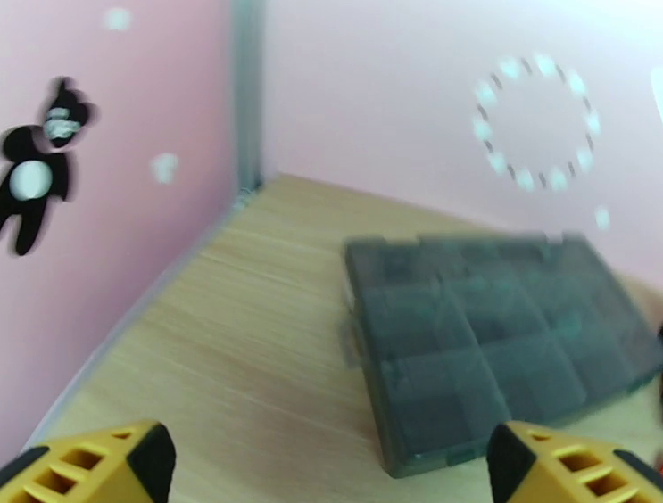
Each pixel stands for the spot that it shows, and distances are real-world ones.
From the point at (377, 294) to the point at (414, 476) it is 0.14 meters.
The depth at the point at (577, 324) is 0.26 meters.
In this image, the depth of the point at (95, 135) is roughly 0.27 meters.
From the camera, the point at (202, 229) is more distant than the point at (276, 493) by 0.27 meters.
The range from the camera to the point at (377, 294) is 0.28 meters.
The point at (385, 432) lies at roughly 0.20 meters from the camera.
The point at (414, 476) sits 0.22 meters from the camera.
